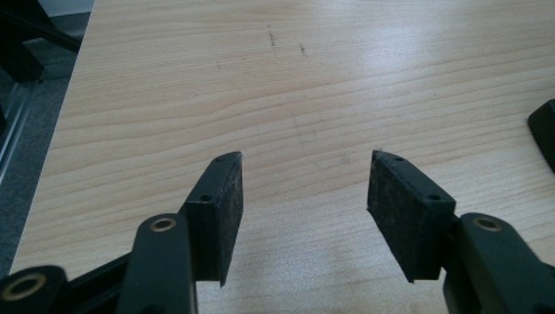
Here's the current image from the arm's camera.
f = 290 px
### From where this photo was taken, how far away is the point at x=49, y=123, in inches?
Its depth is about 40.1 inches.

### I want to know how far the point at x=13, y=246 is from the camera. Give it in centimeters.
Close to 77.3 centimeters.

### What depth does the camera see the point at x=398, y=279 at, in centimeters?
12.3 centimeters from the camera.

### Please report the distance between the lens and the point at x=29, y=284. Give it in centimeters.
About 5.3 centimeters.

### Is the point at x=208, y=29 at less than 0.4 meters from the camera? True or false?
true

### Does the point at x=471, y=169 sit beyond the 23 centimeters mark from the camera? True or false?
false

